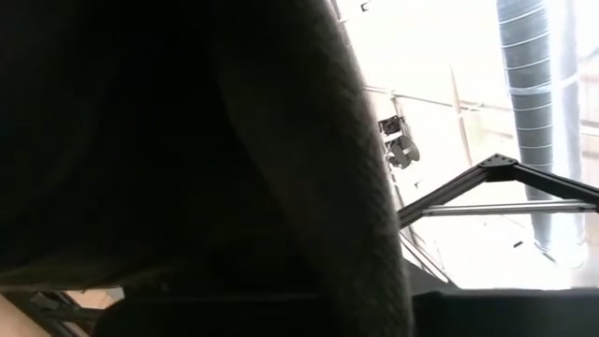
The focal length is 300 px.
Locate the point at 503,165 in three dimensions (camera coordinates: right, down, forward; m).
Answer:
(0.453, -0.014, 0.677)

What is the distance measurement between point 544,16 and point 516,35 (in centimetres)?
11.2

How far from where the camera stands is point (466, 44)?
216.0cm

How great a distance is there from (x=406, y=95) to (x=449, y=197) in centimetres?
276.0

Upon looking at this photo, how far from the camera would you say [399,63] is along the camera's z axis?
9.947ft

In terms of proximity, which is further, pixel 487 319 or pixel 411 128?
pixel 411 128

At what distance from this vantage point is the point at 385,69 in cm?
334.2

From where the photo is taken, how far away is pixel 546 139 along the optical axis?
5.006 feet

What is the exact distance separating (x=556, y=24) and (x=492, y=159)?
1.070 metres

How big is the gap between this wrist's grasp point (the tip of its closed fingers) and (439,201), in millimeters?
670

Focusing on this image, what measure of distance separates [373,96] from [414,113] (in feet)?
2.340

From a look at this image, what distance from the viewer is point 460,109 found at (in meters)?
2.541

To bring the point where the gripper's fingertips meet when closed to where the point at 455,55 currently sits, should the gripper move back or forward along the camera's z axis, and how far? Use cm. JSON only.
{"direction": "forward", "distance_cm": 219.5}

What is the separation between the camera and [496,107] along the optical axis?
2209 millimetres

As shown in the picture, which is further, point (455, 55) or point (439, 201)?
point (455, 55)

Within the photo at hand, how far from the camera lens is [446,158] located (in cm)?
307.4

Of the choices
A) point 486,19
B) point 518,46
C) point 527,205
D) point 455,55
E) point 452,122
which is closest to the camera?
point 527,205

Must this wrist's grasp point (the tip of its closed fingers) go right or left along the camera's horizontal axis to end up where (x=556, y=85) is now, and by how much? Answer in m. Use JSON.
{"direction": "right", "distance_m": 1.184}

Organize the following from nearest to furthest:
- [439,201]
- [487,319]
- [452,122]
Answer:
[487,319], [439,201], [452,122]

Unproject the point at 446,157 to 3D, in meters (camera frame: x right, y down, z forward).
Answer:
(1.472, -0.141, 3.066)

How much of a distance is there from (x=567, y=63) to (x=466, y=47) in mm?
901

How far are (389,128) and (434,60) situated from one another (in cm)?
121.5

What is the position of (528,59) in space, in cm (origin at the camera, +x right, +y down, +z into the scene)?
(105.9, -52.5, 140.2)

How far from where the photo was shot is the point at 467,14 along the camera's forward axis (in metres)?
2.014

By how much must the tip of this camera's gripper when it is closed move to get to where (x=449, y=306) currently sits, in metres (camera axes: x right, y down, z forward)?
(0.007, -0.004, -0.075)

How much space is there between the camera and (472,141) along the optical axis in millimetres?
2614

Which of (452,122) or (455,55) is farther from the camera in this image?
(452,122)
